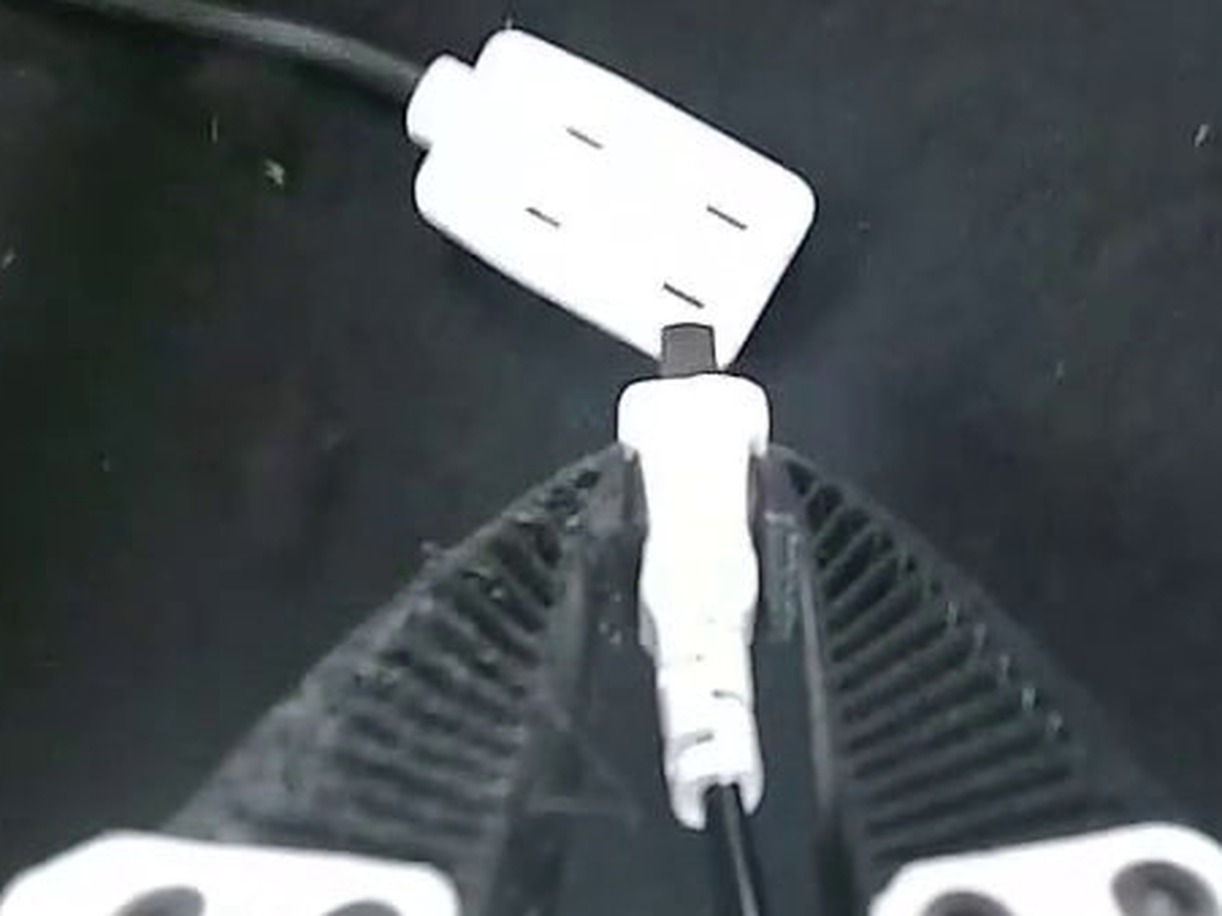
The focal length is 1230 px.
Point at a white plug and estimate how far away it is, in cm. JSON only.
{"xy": [629, 212], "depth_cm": 16.4}
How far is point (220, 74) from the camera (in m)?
0.18
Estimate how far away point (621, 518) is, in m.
0.12
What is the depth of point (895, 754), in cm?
9.0
